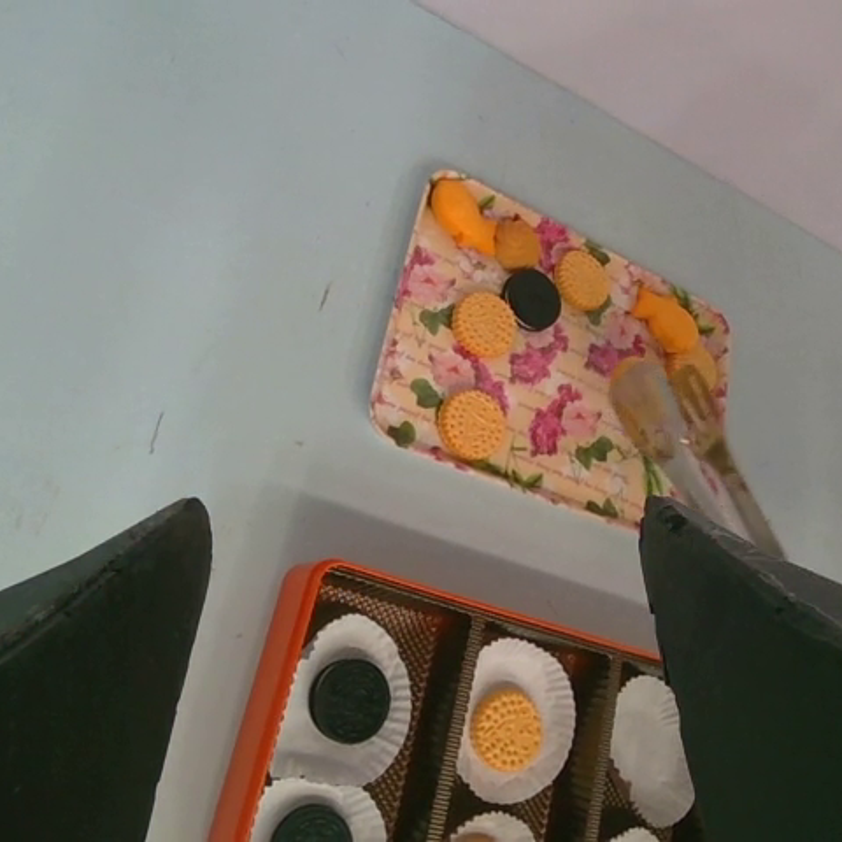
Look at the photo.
With columns numbered from the left edge, is the column shift that would bring the flowered tray at (569,460) to the centre negative or positive?
Answer: negative
If the gripper's shell got scuffed by the white paper cup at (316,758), which side, left or right in the camera's view, would the scuff least likely be on?
Answer: right
